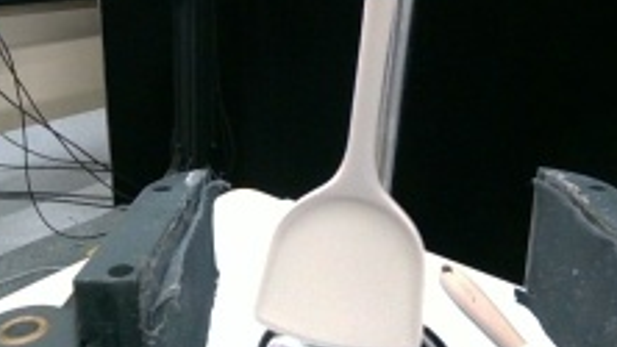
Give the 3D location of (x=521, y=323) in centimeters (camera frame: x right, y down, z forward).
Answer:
(17.9, 12.6, 50.2)

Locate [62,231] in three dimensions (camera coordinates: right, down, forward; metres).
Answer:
(-0.735, 0.174, 1.817)

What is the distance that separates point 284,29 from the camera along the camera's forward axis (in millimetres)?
1366

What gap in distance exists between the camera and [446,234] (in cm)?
127.9

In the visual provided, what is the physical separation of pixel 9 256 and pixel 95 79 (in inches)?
22.29

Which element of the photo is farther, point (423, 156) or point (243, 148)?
point (243, 148)

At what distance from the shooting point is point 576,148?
3.442 feet

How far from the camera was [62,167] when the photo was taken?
213.0 cm

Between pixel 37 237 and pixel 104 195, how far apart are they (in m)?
0.27

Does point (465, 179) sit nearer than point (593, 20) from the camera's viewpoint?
No

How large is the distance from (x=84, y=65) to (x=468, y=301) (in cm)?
154.5

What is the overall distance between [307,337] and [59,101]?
63.29 inches

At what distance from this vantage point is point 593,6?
0.96m

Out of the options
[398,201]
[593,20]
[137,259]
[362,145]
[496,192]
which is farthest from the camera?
[398,201]

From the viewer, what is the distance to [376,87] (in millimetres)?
293

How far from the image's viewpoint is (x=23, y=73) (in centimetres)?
163.7

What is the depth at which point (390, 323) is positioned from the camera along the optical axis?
330 mm

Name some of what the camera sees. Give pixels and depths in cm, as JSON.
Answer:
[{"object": "spatula blade", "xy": [343, 265], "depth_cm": 33.3}]
